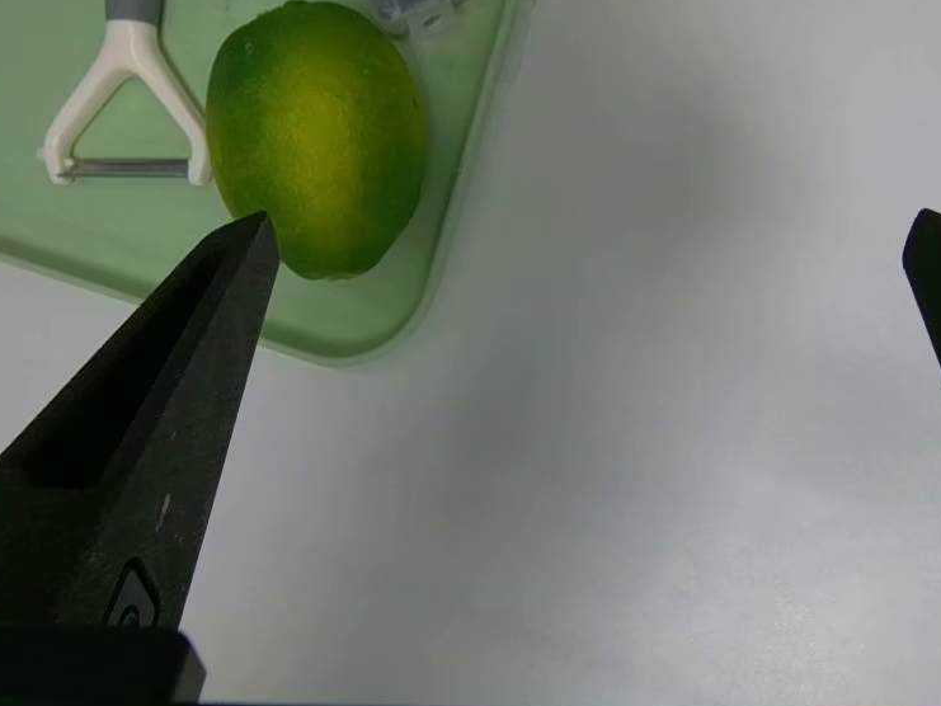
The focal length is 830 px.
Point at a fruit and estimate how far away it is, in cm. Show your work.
Location: (315, 119)
Endpoints: (316, 3), (316, 278)
Size in the image = 278 - 3 = 275 px
Actual size ≈ 8.1 cm
Distance = focal length · actual size / size in the image = 830 · 8.1 / 275 = 24.4 cm
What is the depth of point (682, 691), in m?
0.26
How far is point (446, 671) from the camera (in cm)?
27.8
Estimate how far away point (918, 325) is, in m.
0.26
